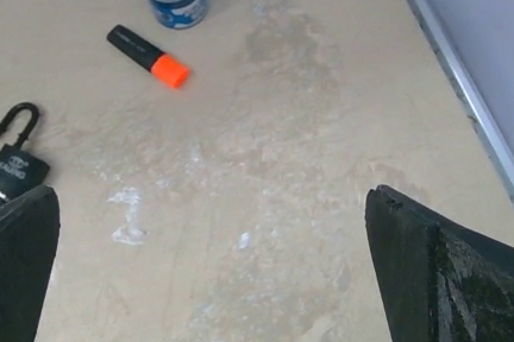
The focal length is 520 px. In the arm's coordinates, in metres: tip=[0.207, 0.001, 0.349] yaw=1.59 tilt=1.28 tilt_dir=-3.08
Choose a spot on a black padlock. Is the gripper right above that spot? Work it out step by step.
Black padlock: pixel (17, 171)
Spot straight below the gripper: (264, 300)
Error right in the picture ≈ -0.241 m
Error up in the picture ≈ 0.123 m
Picture right, in the arm's axes = (cos(yaw), sin(yaw)) = (cos(1.59), sin(1.59)) = (-0.019, 1.000)
Picture up, in the arm's axes = (-sin(yaw), cos(yaw)) = (-1.000, -0.019)
Move = error right × picture right + error up × picture up = -0.241 × (-0.019, 1.000) + 0.123 × (-1.000, -0.019) = (-0.118, -0.243) m
New position = tip + move = (0.207, 0.001) + (-0.118, -0.243) = (0.089, -0.242) m
Distance to move = √((-0.118)² + (-0.243)²) = 0.270 m
Lined up (within 0.02 m)? 0.270 ≥ 0.02, so no
